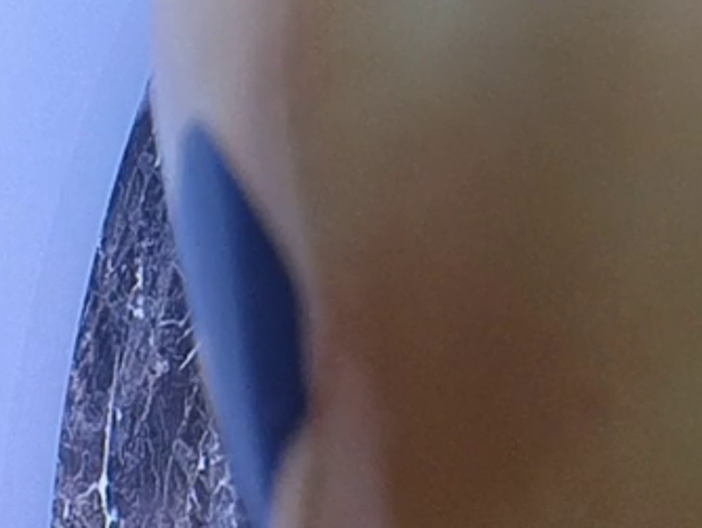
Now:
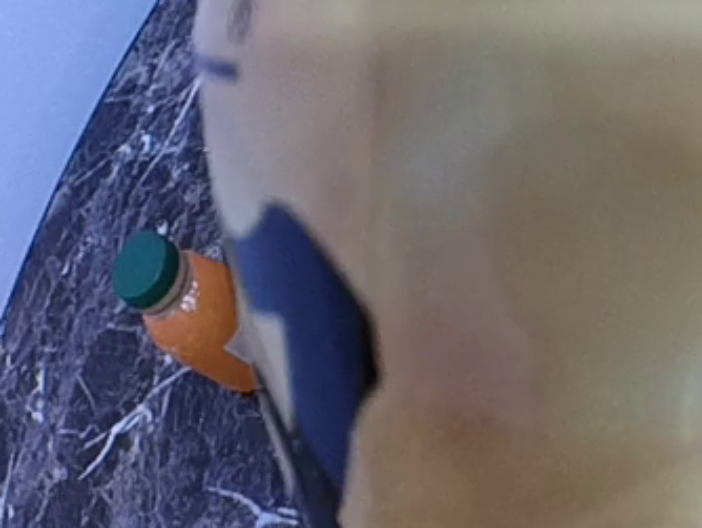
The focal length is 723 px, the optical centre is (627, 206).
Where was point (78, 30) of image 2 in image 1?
out of view
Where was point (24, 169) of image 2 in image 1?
[109, 76]
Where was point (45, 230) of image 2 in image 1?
[136, 131]
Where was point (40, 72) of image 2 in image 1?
out of view
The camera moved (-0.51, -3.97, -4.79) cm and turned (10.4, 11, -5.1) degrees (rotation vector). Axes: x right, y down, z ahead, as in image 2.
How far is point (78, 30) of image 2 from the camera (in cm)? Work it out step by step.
Same point in image 1: out of view, so can't triangulate
Depth by eye ≈ 54.3 cm
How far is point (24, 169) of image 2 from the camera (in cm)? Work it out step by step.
Same point in image 1: (109, 76)
Lens distortion: too large to triangulate
Depth by eye ≈ 48.9 cm
